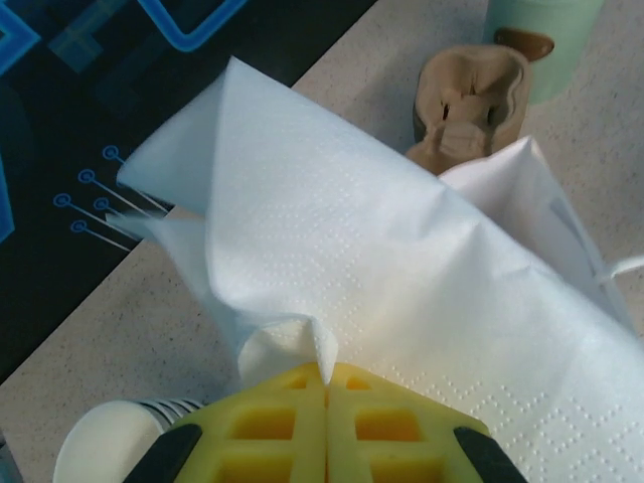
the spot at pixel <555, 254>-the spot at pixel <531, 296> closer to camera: the spot at pixel <531, 296>
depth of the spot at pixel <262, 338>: 9.9 centimetres
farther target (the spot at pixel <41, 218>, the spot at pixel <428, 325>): the spot at pixel <41, 218>
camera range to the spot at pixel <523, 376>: 8.8 centimetres
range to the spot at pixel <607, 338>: 8.8 centimetres
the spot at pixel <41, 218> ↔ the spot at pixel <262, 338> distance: 43.6 centimetres
